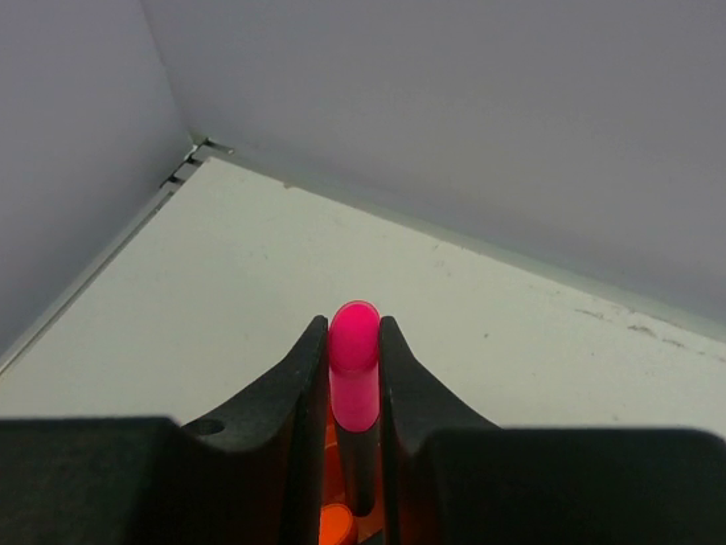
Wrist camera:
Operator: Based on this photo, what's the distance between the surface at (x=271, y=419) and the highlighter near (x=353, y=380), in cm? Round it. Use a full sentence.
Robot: The real-world distance between the surface at (x=271, y=419) and the highlighter near (x=353, y=380) is approximately 5 cm.
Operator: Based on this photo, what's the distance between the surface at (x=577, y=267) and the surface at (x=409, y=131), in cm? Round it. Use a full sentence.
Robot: The real-world distance between the surface at (x=577, y=267) and the surface at (x=409, y=131) is approximately 18 cm.
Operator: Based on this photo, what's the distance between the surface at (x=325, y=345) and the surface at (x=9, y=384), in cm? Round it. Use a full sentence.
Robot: The real-world distance between the surface at (x=325, y=345) and the surface at (x=9, y=384) is approximately 36 cm.
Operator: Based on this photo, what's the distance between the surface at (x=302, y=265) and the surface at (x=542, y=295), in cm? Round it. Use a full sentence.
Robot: The real-world distance between the surface at (x=302, y=265) and the surface at (x=542, y=295) is approximately 20 cm.
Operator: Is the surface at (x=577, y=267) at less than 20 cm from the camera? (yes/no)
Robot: No.
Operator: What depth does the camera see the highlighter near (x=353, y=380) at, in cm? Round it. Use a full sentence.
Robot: The highlighter near (x=353, y=380) is at a depth of 13 cm.
